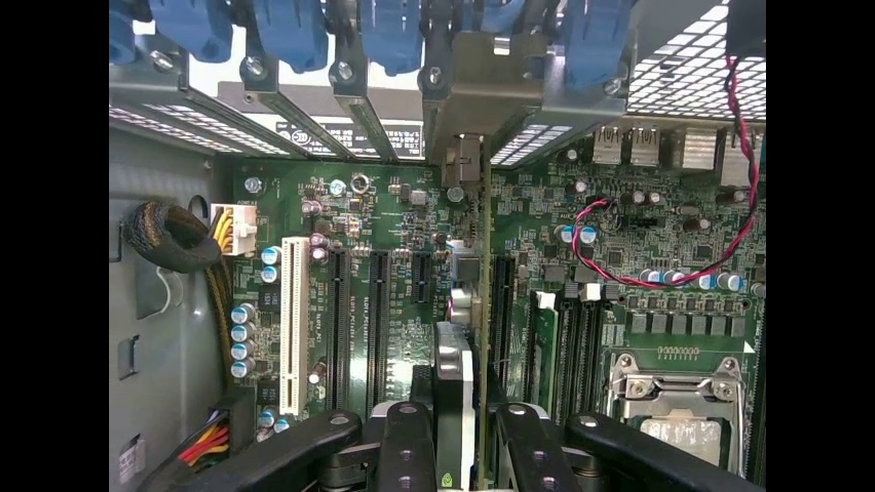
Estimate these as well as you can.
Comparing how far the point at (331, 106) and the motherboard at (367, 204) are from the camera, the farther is the motherboard at (367, 204).
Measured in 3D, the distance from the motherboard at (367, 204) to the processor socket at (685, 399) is 192 millimetres.
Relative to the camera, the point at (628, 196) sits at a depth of 197 millimetres.
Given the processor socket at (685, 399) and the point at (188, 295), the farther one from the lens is the processor socket at (685, 399).
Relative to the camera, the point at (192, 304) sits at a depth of 183 millimetres.
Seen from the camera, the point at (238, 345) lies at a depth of 199 millimetres.
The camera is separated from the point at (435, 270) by 205 millimetres.
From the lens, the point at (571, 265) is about 205 millimetres away.
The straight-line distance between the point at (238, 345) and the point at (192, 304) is 31 millimetres.
